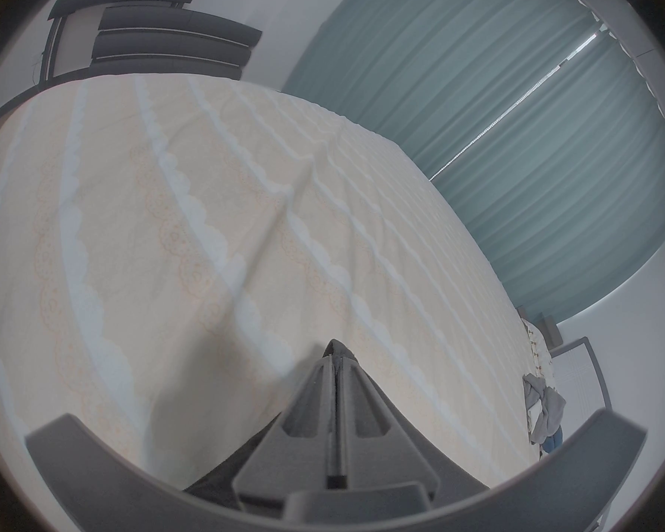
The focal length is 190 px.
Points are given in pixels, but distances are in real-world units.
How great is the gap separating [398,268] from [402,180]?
386 mm

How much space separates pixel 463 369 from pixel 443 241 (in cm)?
31.1

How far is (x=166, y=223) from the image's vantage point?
0.307 ft

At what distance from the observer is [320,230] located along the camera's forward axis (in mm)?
174

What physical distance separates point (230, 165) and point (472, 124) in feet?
4.960

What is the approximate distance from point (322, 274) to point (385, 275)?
0.084 m

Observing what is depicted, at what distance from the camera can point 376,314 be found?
6.46 inches

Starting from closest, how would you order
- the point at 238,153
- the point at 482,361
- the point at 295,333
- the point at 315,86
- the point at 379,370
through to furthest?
the point at 295,333
the point at 379,370
the point at 238,153
the point at 482,361
the point at 315,86

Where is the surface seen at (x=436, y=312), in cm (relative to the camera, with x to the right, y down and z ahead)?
(13.7, 6.2, 23.2)

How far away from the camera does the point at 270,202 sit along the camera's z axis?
0.502 feet

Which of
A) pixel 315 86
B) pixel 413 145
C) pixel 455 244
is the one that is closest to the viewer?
pixel 455 244

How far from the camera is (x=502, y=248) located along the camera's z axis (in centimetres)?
111.2

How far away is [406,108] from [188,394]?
1663 mm

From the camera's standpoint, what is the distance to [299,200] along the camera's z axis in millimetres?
179

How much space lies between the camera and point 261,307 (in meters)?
0.109

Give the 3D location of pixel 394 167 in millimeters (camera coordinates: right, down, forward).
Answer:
(196, -309, 550)

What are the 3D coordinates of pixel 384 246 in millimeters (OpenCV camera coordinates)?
(64, -24, 232)

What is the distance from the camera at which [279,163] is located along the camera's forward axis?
195 mm

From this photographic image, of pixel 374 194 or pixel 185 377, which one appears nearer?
pixel 185 377

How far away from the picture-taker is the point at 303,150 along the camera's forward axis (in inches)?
9.64

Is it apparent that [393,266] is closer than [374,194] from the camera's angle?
Yes

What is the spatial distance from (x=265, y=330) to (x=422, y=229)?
355 mm

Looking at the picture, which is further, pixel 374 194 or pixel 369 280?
pixel 374 194
